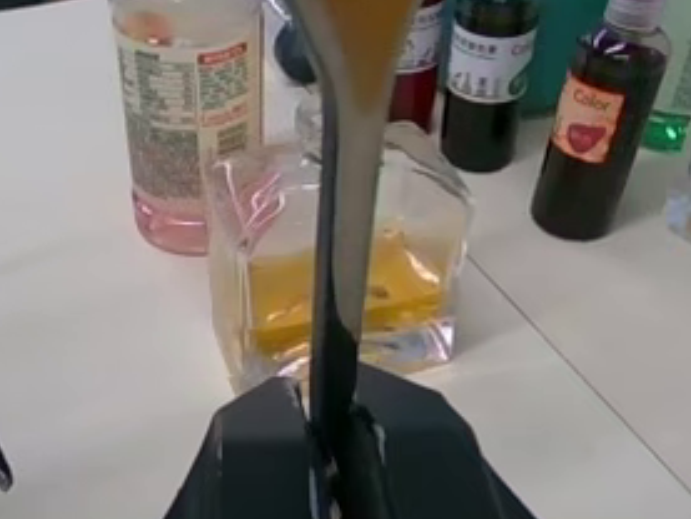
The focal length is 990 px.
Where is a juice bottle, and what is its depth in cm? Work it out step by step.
Pixel: (185, 48)
Endpoints: (111, 12), (263, 12)
Size in the image = 263 - 111 = 152 px
Physical size ≈ 6.1 cm
Distance from the camera = focal length * physical size / size in the image = 990 * 6.1 / 152 = 39.7 cm
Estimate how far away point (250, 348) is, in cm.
38.0
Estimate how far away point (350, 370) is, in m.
0.081
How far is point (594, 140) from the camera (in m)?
0.427
